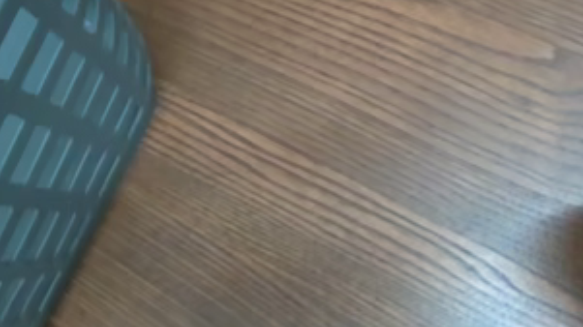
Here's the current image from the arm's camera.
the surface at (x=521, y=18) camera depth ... 37.7 centimeters.
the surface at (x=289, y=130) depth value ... 38.7 centimeters.
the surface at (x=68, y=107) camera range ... 26.8 centimeters.
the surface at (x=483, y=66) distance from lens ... 37.6 centimeters.
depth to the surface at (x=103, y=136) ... 31.9 centimeters.
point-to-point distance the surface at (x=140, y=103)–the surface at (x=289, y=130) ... 9.2 centimeters.
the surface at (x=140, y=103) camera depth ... 35.1 centimeters.
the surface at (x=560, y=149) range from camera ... 36.2 centimeters.
